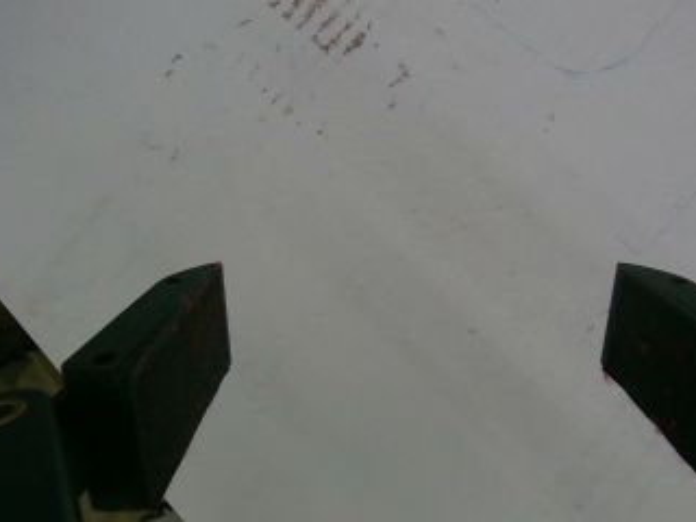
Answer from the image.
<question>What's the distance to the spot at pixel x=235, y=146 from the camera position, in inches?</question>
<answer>Approx. 10.0 inches.</answer>
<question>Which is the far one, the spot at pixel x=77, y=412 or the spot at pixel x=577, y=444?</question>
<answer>The spot at pixel x=577, y=444.</answer>
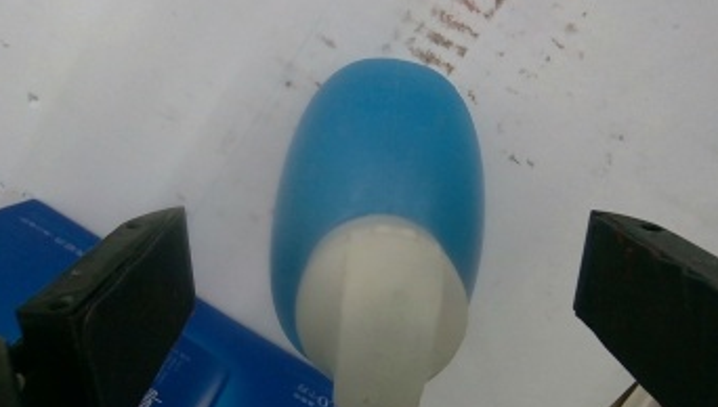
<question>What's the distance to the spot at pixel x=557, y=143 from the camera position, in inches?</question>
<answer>Approx. 10.8 inches.</answer>
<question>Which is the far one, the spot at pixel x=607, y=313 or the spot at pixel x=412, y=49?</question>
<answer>The spot at pixel x=412, y=49.</answer>
